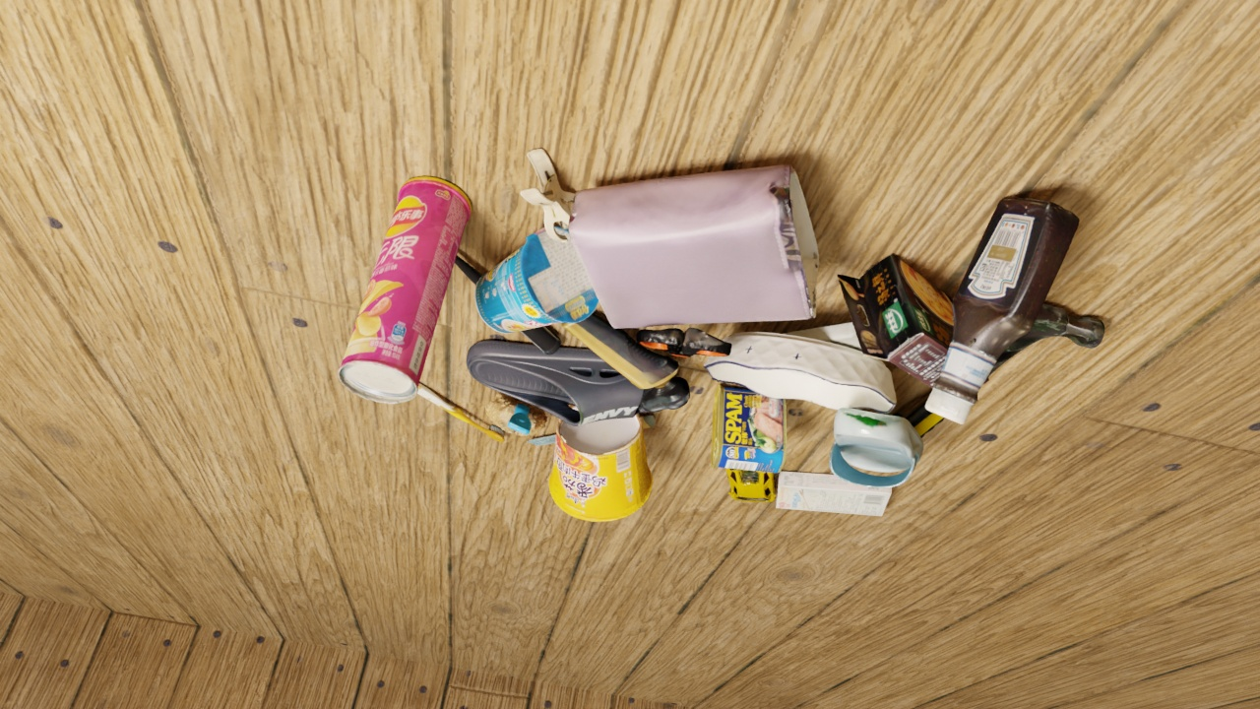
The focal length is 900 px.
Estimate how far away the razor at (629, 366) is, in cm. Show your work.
Edges: (593, 314), (677, 408)
True size across the view ≈ 14.3 cm
Apparent size = √((677 − 593)² + (408 − 314)²) = 126 px
Depth = focal length × true size / apparent size = 900 × 14.3 / 126 = 102.1 cm
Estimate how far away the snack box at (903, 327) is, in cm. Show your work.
Edges: (897, 254), (897, 367)
True size across the view ≈ 10.7 cm
Apparent size = 367 − 254 = 113 px
Depth = focal length × true size / apparent size = 900 × 10.7 / 113 = 85.2 cm
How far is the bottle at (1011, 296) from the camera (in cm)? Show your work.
Edges: (1046, 200), (944, 418)
True size across the view ≈ 20.5 cm
Apparent size = √((1046 − 944)² + (418 − 200)²) = 241 px
Depth = focal length × true size / apparent size = 900 × 20.5 / 241 = 76.6 cm
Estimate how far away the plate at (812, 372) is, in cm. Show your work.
Edges: (705, 361), (896, 398)
True size across the view ≈ 20.7 cm
Apparent size = √((896 − 705)² + (398 − 361)²) = 195 px
Depth = focal length × true size / apparent size = 900 × 20.7 / 195 = 95.5 cm
